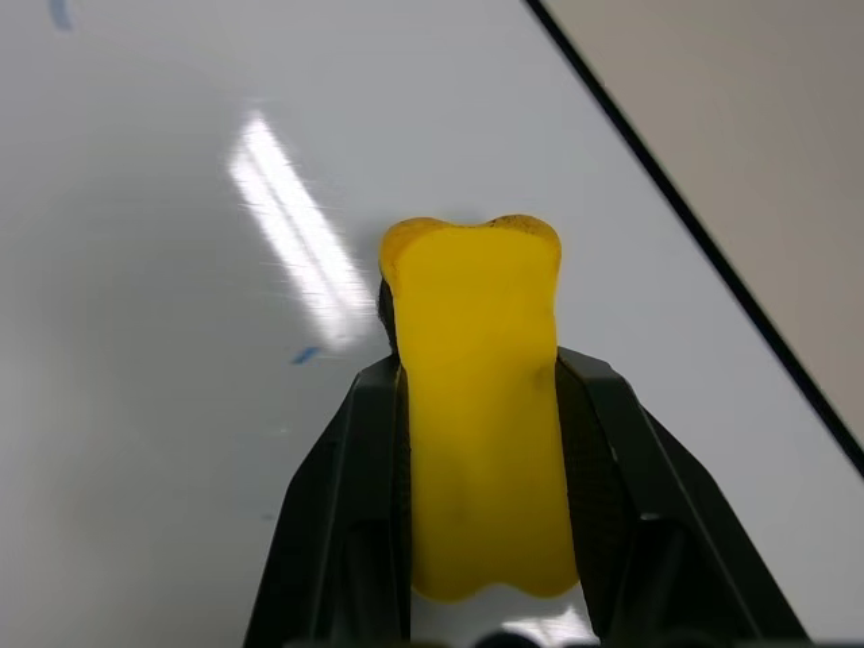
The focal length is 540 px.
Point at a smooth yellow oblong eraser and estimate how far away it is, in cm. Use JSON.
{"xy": [473, 289], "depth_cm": 9.4}
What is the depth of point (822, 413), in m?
0.13
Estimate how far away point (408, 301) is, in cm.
9.3
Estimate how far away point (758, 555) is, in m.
0.06
